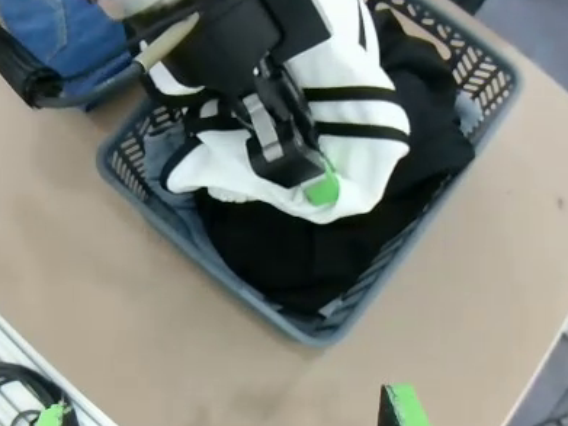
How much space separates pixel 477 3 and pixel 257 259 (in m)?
0.71

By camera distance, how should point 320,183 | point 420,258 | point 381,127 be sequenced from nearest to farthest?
point 320,183 < point 381,127 < point 420,258

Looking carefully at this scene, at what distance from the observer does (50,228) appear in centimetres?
47.6

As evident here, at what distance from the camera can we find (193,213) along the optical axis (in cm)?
46.1

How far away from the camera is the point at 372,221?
1.285ft

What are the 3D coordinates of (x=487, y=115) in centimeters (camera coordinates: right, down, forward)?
(19.4, -9.6, 47.6)

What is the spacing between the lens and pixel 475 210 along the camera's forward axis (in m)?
0.52

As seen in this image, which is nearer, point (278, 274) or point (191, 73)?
point (191, 73)

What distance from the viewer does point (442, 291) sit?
1.597ft

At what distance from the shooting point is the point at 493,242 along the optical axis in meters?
0.51

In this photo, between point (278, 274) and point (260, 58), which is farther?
point (278, 274)

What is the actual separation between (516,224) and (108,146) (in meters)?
0.40

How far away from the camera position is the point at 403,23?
47.8 cm

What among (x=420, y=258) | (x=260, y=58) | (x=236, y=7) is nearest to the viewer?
(x=236, y=7)

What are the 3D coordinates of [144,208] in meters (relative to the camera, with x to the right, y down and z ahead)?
(-0.098, -0.004, 0.364)

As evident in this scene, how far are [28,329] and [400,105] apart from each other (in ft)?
1.24

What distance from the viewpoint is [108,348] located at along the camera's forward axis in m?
0.45

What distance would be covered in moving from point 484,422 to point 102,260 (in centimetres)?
39.3

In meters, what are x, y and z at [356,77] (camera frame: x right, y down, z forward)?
(0.047, -0.088, 0.334)

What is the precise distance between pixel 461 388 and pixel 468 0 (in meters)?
0.67

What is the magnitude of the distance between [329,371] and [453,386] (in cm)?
12.1

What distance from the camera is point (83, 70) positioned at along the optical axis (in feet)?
1.61

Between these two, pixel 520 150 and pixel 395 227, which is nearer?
pixel 395 227
